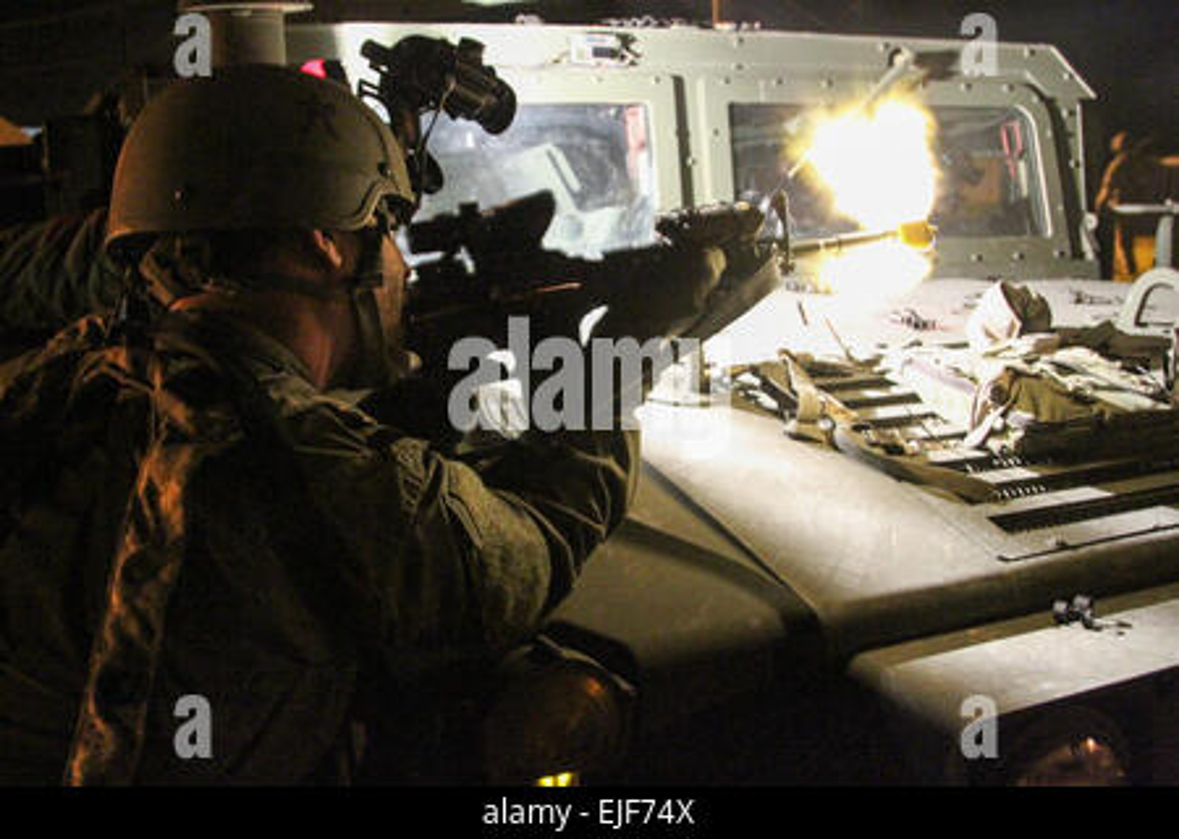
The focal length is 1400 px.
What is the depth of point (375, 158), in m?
1.36
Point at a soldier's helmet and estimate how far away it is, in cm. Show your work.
Location: (255, 158)
Edges: (116, 169), (399, 148)
Size in the image = √((399 - 116)² + (169 - 148)²) = 284 px
Actual size ≈ 26.3 cm
Depth = focal length × actual size / size in the image = 1400 × 26.3 / 284 = 129.6 cm
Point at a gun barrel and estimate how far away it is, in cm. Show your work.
Location: (865, 237)
Edges: (792, 247), (934, 232)
Size in the image = √((934 - 792)² + (247 - 232)²) = 143 px
Actual size ≈ 19.0 cm
Depth = focal length × actual size / size in the image = 1400 × 19.0 / 143 = 186.0 cm
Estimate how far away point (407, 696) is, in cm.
119.4
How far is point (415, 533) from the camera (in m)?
1.12
